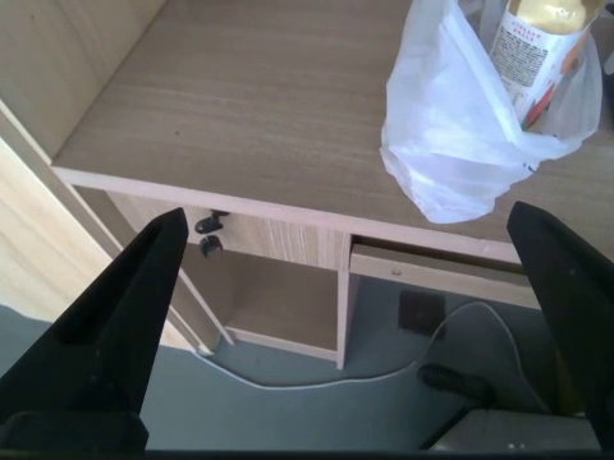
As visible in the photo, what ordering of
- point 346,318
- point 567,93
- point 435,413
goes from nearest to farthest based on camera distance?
point 567,93
point 346,318
point 435,413

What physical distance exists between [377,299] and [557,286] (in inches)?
40.14

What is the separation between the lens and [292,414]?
958 mm

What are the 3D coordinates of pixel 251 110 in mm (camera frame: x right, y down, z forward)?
(-62, -133, 469)

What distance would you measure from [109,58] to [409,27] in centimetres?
36.0

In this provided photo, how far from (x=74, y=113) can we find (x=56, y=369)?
18.61 inches

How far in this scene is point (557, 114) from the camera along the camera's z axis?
0.373m

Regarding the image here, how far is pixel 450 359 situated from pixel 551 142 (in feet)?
2.670

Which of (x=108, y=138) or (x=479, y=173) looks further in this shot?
(x=108, y=138)

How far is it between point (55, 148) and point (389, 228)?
1.186 ft

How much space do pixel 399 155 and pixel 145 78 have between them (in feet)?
1.129

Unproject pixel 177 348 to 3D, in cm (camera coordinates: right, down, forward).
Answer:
(-30.9, 28.2, 98.9)

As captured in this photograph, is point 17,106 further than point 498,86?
Yes

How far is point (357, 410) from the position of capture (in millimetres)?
956

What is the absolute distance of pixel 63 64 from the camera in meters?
0.438

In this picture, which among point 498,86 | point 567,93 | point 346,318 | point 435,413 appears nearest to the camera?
point 498,86

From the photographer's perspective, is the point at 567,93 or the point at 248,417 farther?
the point at 248,417

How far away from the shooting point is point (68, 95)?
45.2cm

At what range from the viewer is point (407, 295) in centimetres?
110.1

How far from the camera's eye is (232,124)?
45.8cm

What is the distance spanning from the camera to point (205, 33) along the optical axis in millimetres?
545

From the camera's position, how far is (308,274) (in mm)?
1014

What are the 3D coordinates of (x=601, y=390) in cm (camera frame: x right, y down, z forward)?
(6.2, 3.4, 8.7)
